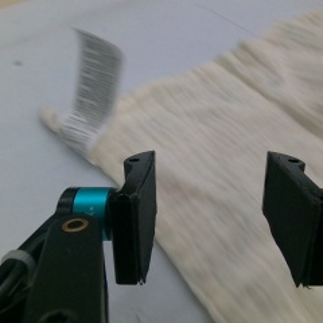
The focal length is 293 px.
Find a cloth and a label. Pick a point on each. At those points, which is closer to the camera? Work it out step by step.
Cloth: pixel (275, 115), depth ≈ 22.2 cm
Label: pixel (92, 86), depth ≈ 18.8 cm
Depths: 18.8 < 22.2
Answer: label
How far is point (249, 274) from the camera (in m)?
0.15
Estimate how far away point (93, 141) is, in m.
0.20
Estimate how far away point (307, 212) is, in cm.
7.4
